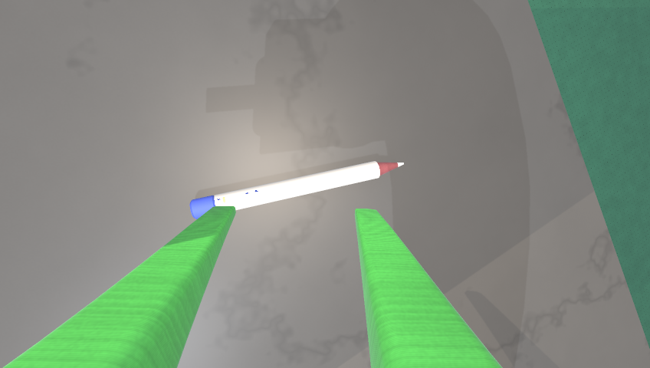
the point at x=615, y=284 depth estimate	9.1 inches.
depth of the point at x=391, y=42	7.0 inches.
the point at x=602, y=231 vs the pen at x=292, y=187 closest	The pen at x=292, y=187.
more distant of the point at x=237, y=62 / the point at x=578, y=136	The point at x=578, y=136.
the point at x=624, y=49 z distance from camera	56.1 inches.
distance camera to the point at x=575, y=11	52.9 inches.
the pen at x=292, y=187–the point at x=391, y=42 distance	4.3 inches.
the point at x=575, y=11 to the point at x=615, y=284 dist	67.4 inches.
